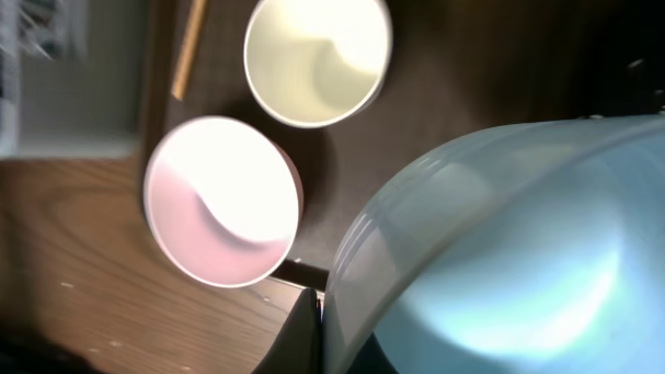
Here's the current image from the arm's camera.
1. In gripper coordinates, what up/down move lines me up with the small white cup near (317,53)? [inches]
up by 2.1 in
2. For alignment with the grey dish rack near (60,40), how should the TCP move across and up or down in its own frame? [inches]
left by 7.2 in, then up by 2.5 in
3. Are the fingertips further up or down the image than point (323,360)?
up
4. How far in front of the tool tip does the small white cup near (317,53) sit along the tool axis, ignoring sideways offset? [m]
0.199 m
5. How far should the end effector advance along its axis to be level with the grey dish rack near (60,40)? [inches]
7.6 in
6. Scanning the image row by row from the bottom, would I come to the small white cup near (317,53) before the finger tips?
no
